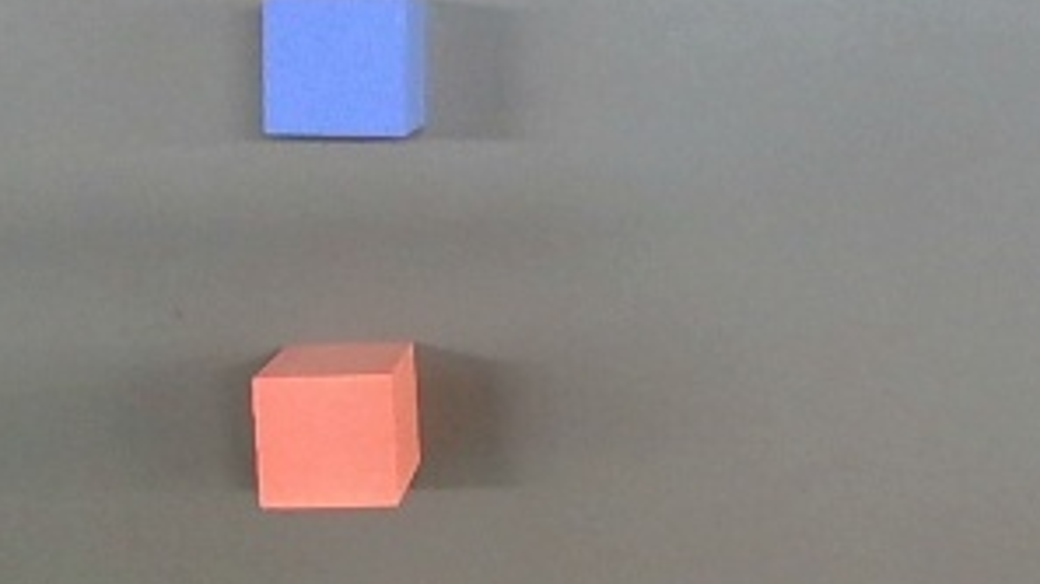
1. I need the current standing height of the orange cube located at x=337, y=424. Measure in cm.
6.2
